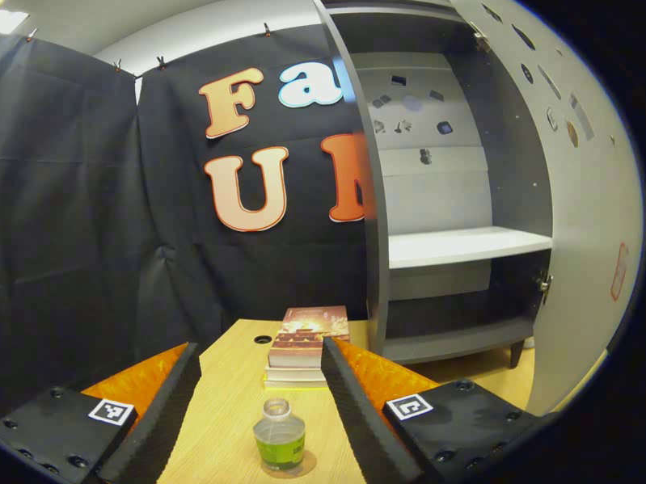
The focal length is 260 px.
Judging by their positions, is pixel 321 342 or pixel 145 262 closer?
pixel 321 342

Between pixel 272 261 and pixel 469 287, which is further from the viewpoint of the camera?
pixel 272 261

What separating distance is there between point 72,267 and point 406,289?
0.94 m

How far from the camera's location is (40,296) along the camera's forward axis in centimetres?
35.1

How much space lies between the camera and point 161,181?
2.718ft

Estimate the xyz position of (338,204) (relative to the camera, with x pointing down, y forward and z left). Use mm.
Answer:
(-131, 788, -50)

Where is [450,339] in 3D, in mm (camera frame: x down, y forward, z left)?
(215, 435, -266)

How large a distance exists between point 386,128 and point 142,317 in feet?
3.40

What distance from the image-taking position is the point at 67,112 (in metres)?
0.43

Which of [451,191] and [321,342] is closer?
[321,342]

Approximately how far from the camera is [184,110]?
2.661 feet

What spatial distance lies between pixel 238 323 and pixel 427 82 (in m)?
1.10

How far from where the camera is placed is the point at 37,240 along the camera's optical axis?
36.3 cm

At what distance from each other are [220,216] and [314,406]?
29.52 inches

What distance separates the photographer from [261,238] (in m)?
0.86

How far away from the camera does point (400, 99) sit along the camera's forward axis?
0.61 metres

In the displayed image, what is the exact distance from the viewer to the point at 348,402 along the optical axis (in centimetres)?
9.2

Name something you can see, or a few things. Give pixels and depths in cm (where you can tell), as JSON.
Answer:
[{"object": "cabinet door", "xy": [580, 218]}, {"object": "coaster", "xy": [305, 468]}, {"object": "white shelf", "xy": [467, 243], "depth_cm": 43.6}, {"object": "pale wooden table", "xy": [224, 436]}, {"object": "bottle", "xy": [280, 436]}]
